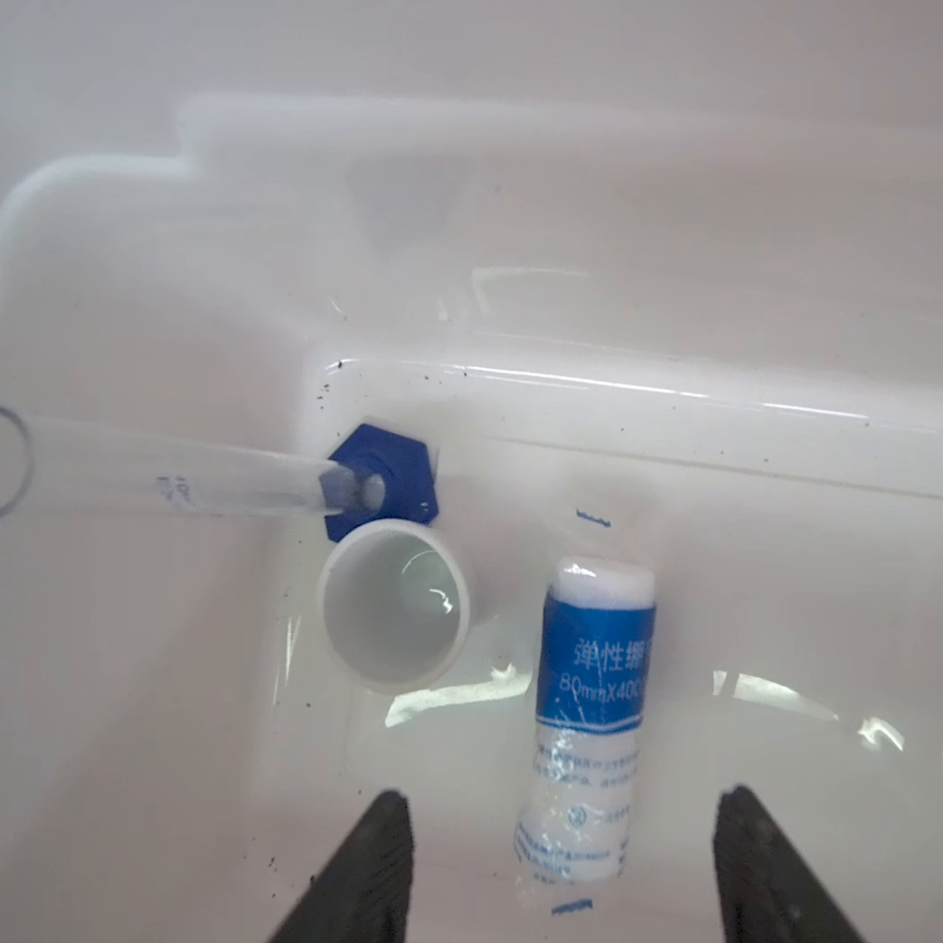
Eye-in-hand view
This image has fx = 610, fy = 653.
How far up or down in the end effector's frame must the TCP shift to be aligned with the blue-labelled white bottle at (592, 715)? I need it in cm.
Move 4.5 centimetres down.
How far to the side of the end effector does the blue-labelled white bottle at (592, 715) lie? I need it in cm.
Close to 1.2 centimetres right.
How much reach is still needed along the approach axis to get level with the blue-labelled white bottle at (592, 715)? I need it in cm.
6.3 centimetres in the pointing direction.
